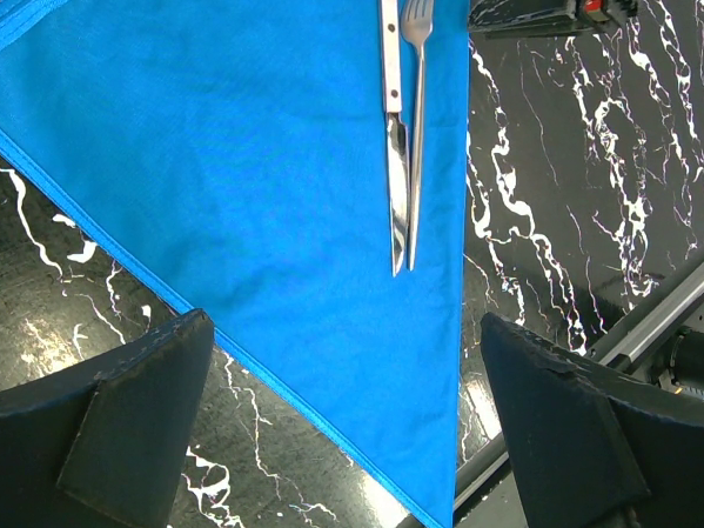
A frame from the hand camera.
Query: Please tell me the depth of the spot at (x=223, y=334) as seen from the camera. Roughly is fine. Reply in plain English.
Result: About 296 millimetres from the camera.
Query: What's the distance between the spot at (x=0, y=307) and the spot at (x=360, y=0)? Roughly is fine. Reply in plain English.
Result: Roughly 296 millimetres in a straight line.
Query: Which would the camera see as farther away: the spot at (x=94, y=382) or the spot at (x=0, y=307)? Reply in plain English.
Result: The spot at (x=0, y=307).
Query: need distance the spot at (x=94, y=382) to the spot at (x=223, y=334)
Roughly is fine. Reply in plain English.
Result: It's about 215 millimetres.
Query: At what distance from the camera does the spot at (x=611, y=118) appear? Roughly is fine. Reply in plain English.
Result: Maybe 448 millimetres.
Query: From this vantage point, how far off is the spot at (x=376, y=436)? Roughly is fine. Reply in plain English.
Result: Its depth is about 352 millimetres.
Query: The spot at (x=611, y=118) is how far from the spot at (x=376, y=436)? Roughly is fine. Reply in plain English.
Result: I get 378 millimetres.
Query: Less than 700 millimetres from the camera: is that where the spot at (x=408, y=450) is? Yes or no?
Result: Yes
